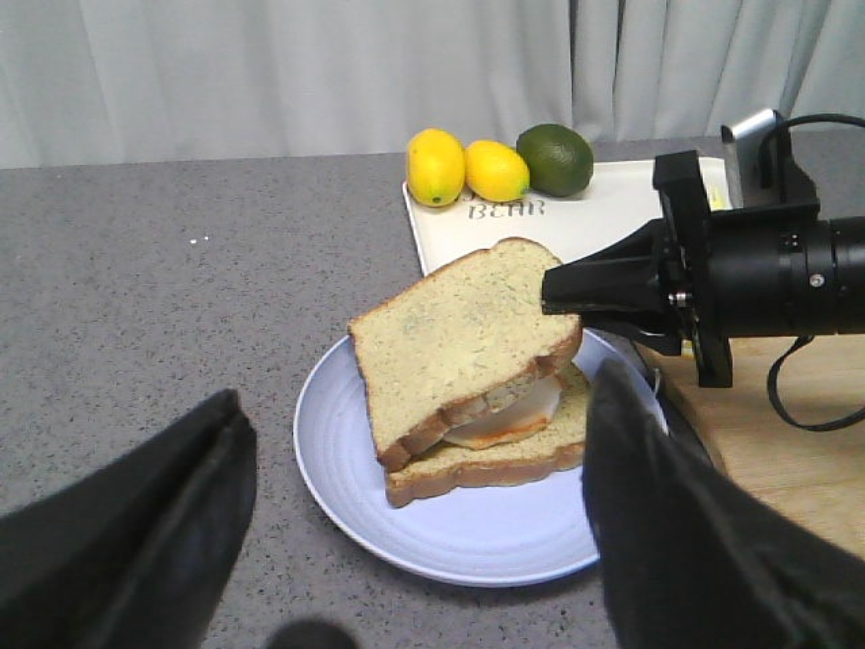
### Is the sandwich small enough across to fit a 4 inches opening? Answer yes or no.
no

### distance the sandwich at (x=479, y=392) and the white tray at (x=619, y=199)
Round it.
16 inches

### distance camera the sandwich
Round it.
14 inches

